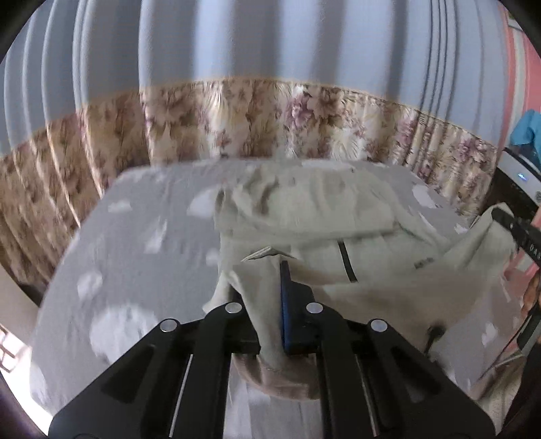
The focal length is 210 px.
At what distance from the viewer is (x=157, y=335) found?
60 millimetres

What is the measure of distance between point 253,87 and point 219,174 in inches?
11.49

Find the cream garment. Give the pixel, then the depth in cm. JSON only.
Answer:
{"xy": [304, 209], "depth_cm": 34.5}

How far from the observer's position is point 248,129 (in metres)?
0.616

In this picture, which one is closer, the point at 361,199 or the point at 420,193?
the point at 361,199

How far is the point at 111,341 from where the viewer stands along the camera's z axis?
0.592ft

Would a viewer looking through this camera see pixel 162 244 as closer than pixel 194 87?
Yes

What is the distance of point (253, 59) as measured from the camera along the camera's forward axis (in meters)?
0.480

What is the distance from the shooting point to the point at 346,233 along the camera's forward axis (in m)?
0.334

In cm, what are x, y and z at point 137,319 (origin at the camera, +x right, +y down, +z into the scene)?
(-18.2, 14.2, 21.7)

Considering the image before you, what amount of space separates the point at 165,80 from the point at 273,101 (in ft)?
1.169

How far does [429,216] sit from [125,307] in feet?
2.221

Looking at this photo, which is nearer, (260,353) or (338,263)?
(260,353)

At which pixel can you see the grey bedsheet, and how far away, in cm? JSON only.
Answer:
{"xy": [135, 243], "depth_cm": 32.6}

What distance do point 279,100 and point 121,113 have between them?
0.531 meters

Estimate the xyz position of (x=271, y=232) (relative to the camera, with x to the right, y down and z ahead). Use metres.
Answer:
(0.001, 0.025, 0.324)

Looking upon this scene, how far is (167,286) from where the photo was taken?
0.879 feet

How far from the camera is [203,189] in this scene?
0.472 meters

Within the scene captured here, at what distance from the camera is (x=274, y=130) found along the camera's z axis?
0.696 metres
